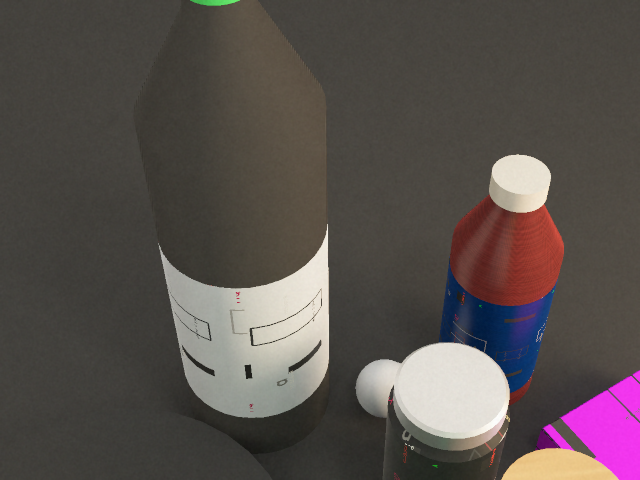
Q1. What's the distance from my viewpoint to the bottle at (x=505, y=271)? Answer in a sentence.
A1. The distance from the camera to the bottle at (x=505, y=271) comes out to 19.8 inches.

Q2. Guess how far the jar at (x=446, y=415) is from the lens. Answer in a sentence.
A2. Looking through the camera, the jar at (x=446, y=415) is about 17.9 inches away.

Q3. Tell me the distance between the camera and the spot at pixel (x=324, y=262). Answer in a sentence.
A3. Seen from the camera, the spot at pixel (x=324, y=262) lies at a depth of 19.4 inches.

